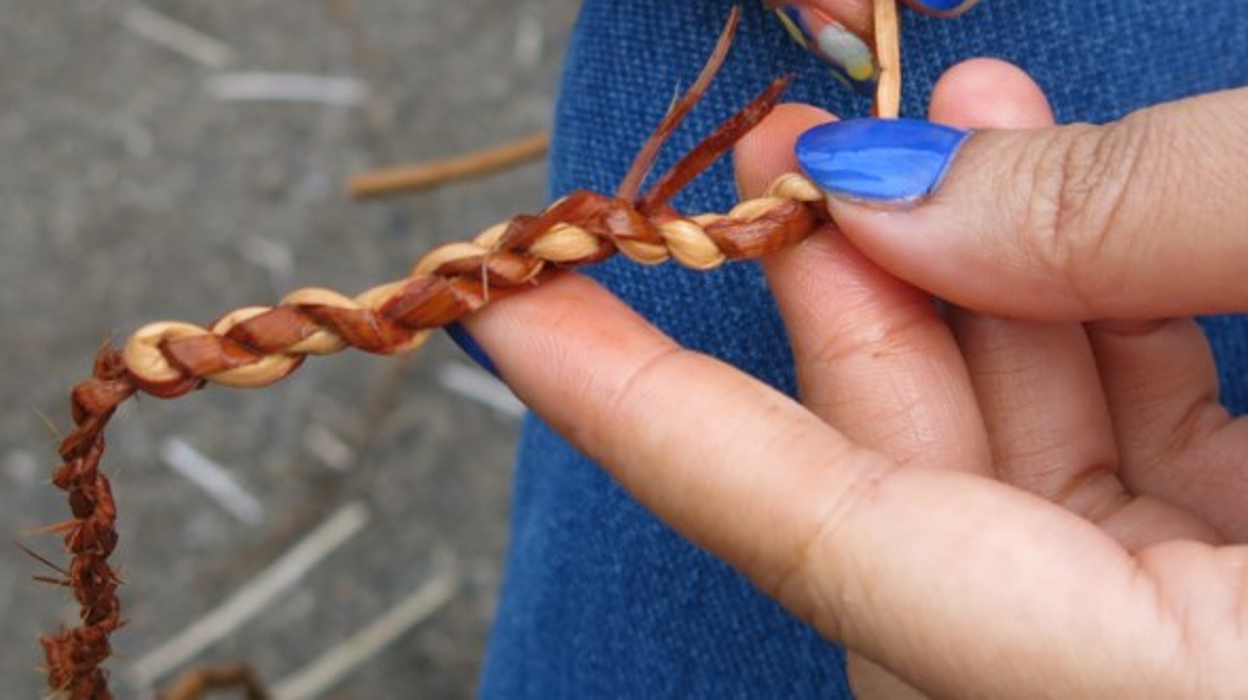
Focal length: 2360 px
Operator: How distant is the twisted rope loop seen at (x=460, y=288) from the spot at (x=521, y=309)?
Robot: 0.006 m
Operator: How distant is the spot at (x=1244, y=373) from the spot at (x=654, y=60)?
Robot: 0.068 m
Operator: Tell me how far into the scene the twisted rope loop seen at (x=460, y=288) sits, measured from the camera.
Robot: 0.201 m
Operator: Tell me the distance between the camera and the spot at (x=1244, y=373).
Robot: 0.234 m
